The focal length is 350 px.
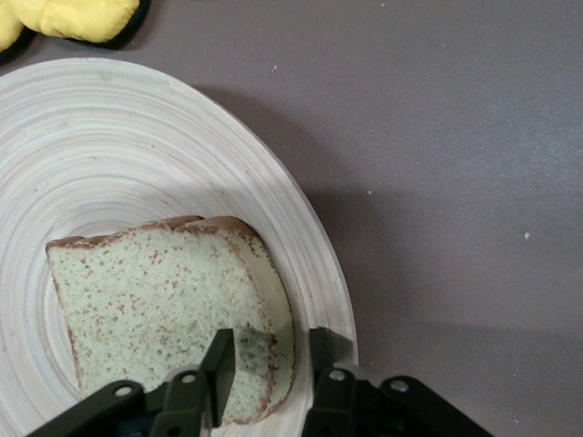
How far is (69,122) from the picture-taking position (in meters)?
0.195

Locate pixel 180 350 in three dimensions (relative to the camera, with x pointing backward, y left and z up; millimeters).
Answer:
(-168, 54, -62)

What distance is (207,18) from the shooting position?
201mm

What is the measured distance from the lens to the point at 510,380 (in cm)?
17.3

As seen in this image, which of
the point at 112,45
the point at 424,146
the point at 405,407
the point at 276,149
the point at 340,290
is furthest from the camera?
the point at 112,45

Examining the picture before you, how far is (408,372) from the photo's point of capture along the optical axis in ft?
0.612

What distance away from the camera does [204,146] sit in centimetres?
17.4

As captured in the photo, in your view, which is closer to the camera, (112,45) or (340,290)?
(340,290)

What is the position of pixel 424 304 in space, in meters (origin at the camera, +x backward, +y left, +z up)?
(-0.181, -0.067, -0.044)

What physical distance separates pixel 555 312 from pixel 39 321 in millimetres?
303

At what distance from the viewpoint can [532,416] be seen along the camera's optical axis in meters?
0.172

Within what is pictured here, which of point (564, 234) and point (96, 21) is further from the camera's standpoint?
point (96, 21)

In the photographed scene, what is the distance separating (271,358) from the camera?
0.510 feet

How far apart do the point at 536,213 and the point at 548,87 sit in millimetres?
57

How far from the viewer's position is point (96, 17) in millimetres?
201

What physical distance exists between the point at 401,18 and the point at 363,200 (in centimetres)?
9.2

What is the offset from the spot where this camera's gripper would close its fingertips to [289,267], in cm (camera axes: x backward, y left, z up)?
(0.0, -0.9, 3.8)

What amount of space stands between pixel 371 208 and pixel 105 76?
5.92 inches

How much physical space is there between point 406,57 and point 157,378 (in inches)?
7.94

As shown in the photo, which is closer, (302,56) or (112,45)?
(302,56)

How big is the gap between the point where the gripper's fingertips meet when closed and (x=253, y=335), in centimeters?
1.3

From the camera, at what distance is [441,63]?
0.556ft

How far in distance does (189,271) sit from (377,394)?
96 mm

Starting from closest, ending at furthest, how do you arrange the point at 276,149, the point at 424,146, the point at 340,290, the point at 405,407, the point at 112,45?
the point at 405,407, the point at 340,290, the point at 424,146, the point at 276,149, the point at 112,45

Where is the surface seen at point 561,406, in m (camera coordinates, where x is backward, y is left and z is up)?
(-0.168, -0.129, -0.090)

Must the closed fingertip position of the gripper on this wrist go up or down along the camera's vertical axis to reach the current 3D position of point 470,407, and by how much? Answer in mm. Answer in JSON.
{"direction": "down", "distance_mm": 37}

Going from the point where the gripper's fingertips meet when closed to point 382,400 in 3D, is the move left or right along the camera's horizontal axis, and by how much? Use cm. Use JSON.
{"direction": "right", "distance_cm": 3.8}
